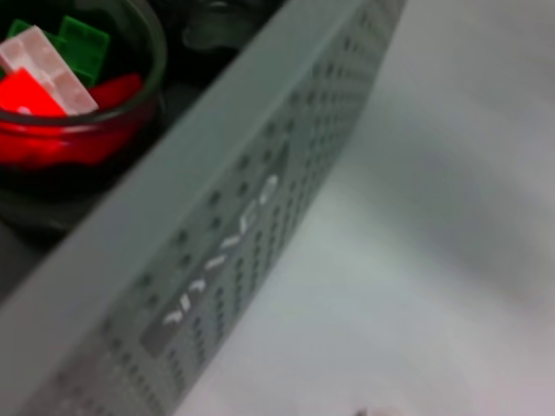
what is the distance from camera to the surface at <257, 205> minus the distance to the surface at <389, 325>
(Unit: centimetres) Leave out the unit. -9.4
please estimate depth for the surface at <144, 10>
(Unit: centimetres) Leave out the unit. 19.2
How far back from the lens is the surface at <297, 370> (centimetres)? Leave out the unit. 22.1
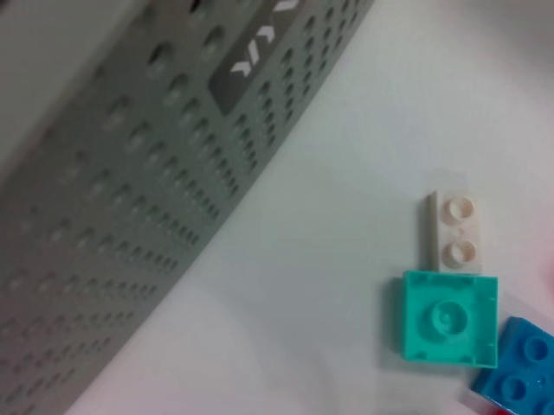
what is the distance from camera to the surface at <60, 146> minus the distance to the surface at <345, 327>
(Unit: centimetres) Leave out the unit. -12.9
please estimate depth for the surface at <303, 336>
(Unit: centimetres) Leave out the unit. 19.9
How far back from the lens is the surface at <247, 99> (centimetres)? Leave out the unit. 12.3
